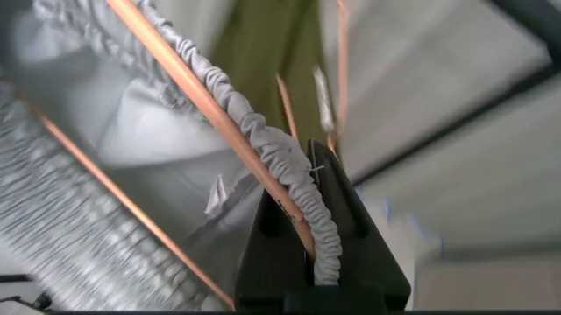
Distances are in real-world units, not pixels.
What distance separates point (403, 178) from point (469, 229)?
0.461 meters

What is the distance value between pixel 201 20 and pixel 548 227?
1.656 meters

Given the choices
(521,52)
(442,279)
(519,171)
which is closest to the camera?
(521,52)

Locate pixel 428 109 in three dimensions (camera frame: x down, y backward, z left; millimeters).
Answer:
(-174, -1026, -558)

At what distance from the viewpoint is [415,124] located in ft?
3.608

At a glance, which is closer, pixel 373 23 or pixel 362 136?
pixel 373 23

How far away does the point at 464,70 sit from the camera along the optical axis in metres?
0.876

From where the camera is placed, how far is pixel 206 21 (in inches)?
41.74

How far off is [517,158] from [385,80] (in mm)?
557

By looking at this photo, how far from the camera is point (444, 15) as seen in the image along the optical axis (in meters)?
0.781

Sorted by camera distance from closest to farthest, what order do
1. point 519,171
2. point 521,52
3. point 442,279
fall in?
1. point 521,52
2. point 519,171
3. point 442,279

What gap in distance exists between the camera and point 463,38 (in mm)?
808

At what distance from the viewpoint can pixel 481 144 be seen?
1.022 metres

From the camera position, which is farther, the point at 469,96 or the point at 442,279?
the point at 442,279

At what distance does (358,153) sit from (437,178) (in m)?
0.359

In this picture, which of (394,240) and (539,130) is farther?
(394,240)

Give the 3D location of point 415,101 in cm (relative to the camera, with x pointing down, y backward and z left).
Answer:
(-20.5, -102.0, -51.0)

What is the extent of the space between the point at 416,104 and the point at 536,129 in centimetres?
36.8

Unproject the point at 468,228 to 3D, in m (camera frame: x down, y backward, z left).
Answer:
(0.360, -1.408, -0.974)

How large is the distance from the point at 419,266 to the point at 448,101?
0.944 metres

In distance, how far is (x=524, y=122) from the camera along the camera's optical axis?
35.14 inches

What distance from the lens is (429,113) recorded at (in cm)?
103.9

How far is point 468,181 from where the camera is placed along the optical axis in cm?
118.1
